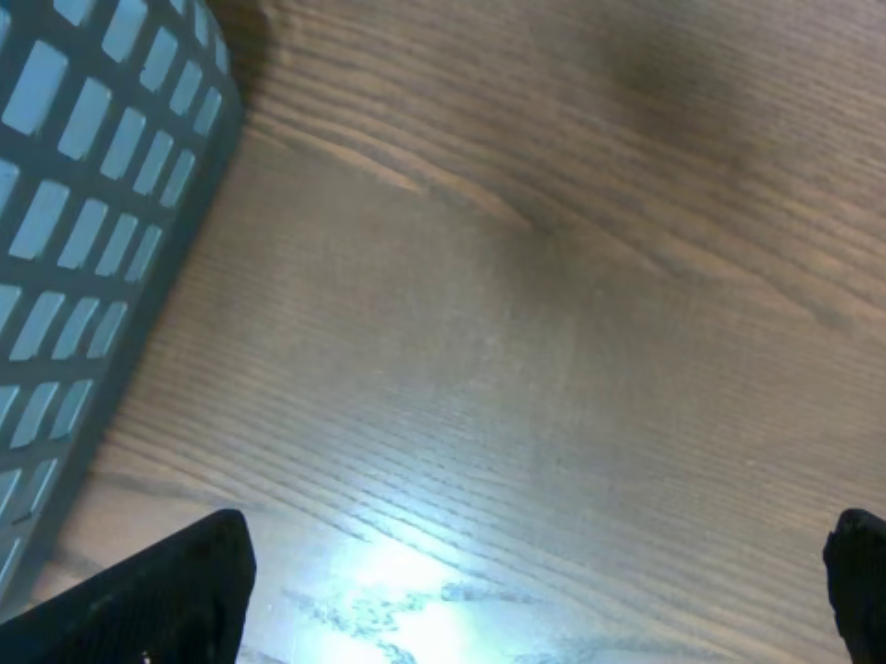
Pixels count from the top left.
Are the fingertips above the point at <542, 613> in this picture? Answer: yes
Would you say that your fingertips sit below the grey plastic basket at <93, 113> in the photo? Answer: yes
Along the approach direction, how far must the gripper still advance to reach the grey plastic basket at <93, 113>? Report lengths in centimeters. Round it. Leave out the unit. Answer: 14
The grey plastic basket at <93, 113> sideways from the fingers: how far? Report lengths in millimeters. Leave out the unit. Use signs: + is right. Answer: -147
